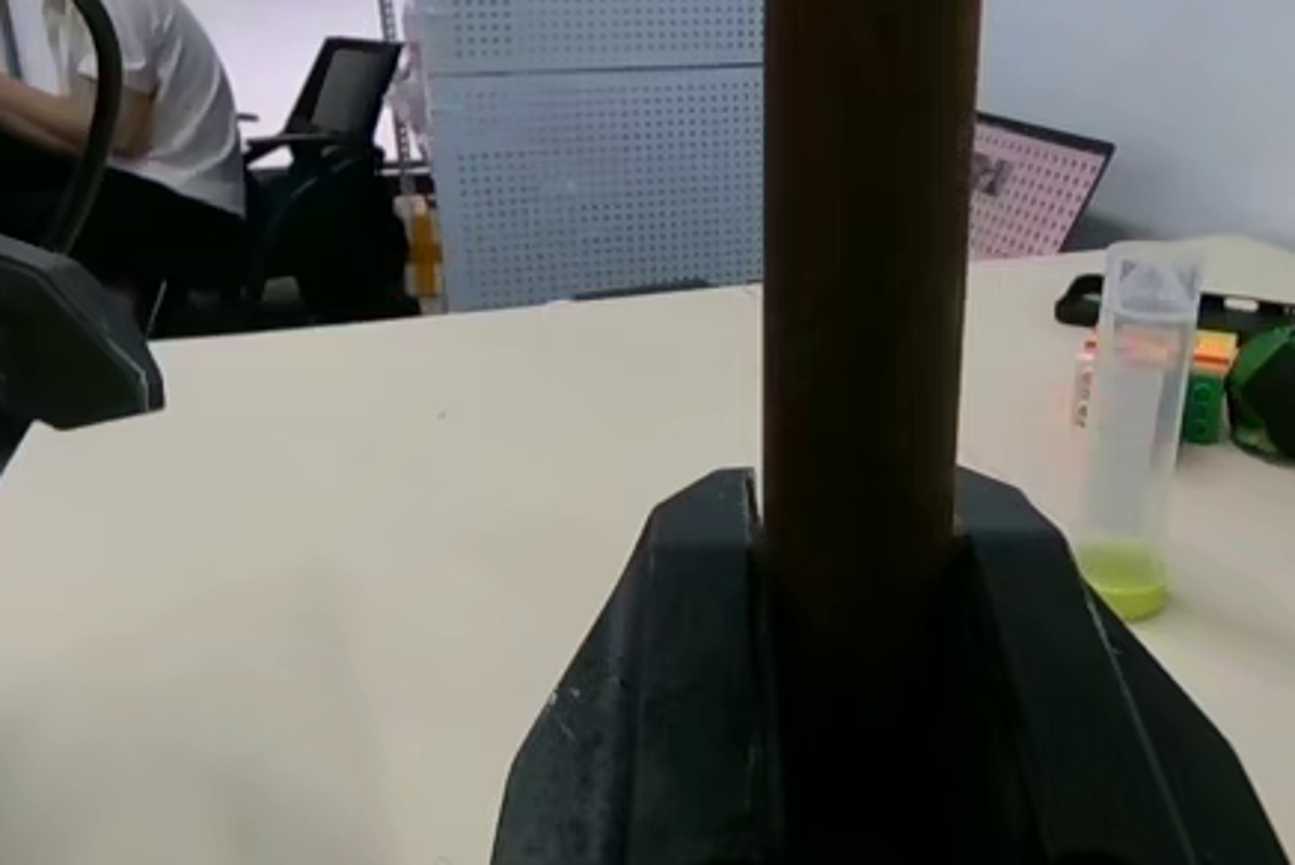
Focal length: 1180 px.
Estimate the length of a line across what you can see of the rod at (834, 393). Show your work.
Real span: about 1.1 cm
Edges: (767, 393), (957, 394)
Apparent span = sqrt((957 - 767)^2 + (394 - 393)^2) = 190 px
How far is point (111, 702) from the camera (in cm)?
33.9
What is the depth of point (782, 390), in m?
0.072
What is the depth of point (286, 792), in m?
0.300
